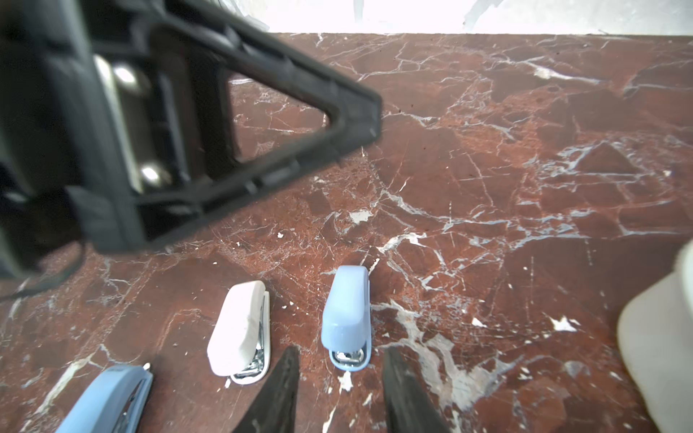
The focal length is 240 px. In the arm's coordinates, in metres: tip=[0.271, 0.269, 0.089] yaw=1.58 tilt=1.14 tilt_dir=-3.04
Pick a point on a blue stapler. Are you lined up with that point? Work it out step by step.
Blue stapler: pixel (345, 336)
Where the gripper would land if lowered vertically: (359, 383)
Error right in the picture ≈ -0.003 m
Error up in the picture ≈ 0.018 m
Picture right, in the arm's axes = (cos(yaw), sin(yaw)) = (cos(1.58), sin(1.58)) = (-0.009, 1.000)
Picture up, in the arm's axes = (-sin(yaw), cos(yaw)) = (-1.000, -0.009)
Move = error right × picture right + error up × picture up = -0.003 × (-0.009, 1.000) + 0.018 × (-1.000, -0.009) = (-0.018, -0.003) m
New position = tip + move = (0.271, 0.269) + (-0.018, -0.003) = (0.253, 0.266) m
Distance to move = √((-0.018)² + (-0.003)²) = 0.018 m
Lined up (within 0.02 m)? 0.018 < 0.02, so yes
